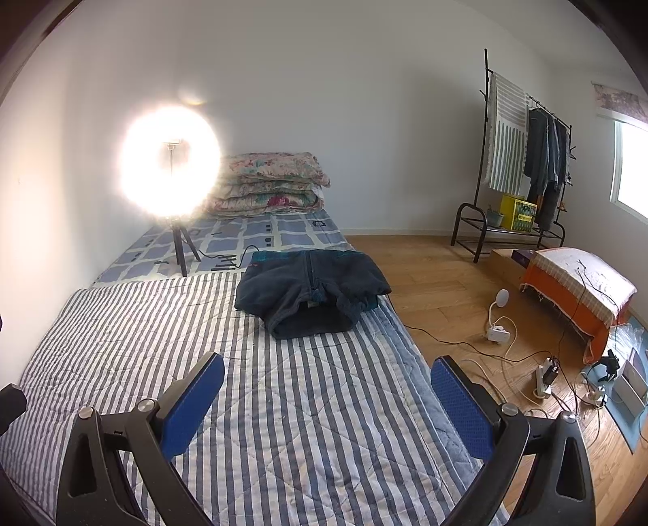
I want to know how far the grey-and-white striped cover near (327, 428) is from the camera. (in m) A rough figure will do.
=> I'd estimate 0.33 metres.
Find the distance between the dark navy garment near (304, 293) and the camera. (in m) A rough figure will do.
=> Somewhere near 0.51 metres.
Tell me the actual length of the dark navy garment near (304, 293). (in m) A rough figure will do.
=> It's about 0.32 metres long.
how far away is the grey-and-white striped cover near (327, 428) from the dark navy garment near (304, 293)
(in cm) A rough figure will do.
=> Close to 27 centimetres.
